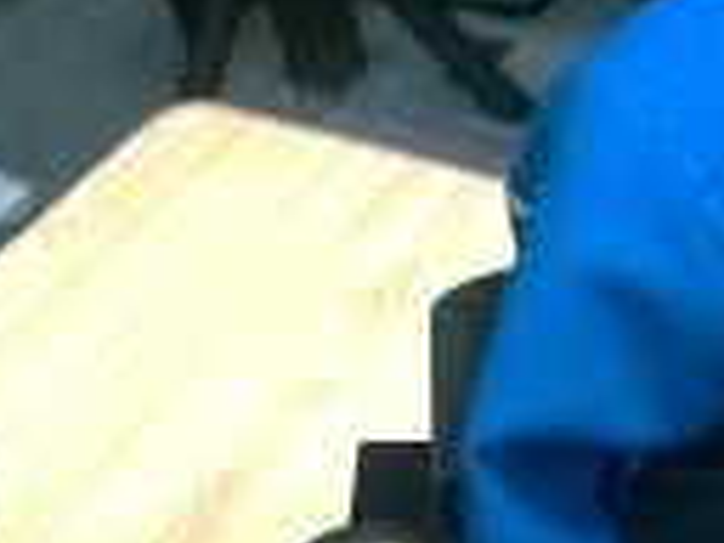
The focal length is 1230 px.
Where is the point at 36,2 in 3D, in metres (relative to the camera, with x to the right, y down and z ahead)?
(-0.541, -0.448, 2.119)

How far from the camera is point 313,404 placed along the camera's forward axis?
46.9cm

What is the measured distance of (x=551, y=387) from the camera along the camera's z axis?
0.070 metres

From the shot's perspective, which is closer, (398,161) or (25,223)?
(398,161)

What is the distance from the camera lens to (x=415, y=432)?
446mm

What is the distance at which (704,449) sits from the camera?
0.078 meters

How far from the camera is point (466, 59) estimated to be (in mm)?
1508

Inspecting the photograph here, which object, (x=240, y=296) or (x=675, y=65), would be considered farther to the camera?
(x=240, y=296)

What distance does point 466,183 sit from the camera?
54.7 cm

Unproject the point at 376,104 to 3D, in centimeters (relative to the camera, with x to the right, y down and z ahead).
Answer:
(2.1, -22.1, 165.7)

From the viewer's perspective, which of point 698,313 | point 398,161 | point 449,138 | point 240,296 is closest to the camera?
point 698,313

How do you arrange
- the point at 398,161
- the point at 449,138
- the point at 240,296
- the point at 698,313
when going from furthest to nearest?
1. the point at 449,138
2. the point at 398,161
3. the point at 240,296
4. the point at 698,313

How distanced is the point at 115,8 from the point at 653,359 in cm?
207.2

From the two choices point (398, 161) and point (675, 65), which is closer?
point (675, 65)

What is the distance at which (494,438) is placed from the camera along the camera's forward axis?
0.233 feet

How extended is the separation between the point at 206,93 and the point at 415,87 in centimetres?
28.6

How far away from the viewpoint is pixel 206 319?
0.517m

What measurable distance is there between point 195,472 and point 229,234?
13.5 cm

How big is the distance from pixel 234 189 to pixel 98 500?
17.8cm

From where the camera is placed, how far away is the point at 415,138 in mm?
1577

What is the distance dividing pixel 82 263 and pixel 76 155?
122.3cm

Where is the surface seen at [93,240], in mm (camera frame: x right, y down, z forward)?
(-123, -14, 575)

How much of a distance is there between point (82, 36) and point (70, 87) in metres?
0.149
